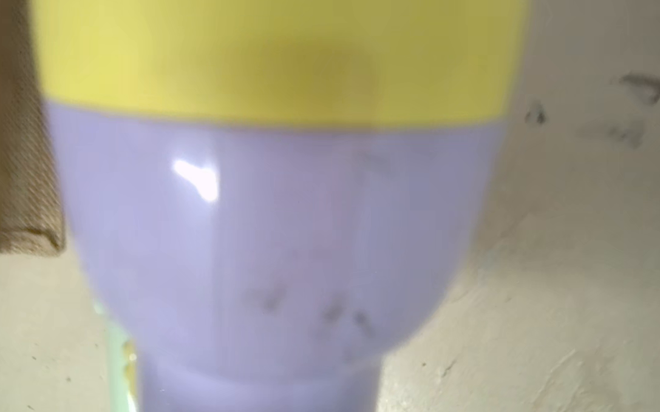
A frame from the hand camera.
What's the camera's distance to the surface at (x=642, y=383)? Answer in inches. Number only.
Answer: 7.7
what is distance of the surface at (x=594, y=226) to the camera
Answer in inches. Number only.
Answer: 7.7
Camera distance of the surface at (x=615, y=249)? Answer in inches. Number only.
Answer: 7.7
